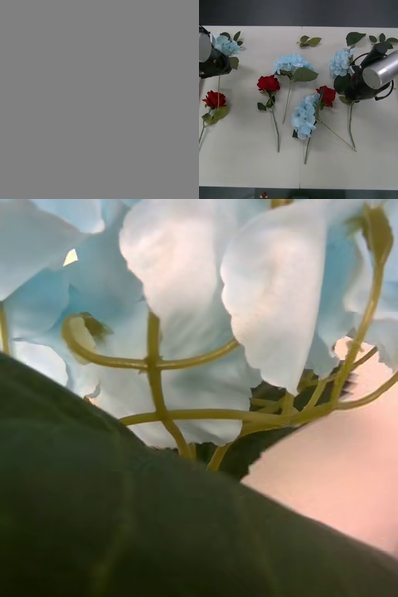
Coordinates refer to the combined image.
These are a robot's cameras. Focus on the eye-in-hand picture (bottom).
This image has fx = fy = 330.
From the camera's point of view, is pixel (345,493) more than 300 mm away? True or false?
False

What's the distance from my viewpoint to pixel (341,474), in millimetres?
About 204 mm

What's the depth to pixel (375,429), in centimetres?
About 20.2 cm

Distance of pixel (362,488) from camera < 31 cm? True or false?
True

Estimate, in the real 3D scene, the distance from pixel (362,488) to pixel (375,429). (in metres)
About 0.039 m

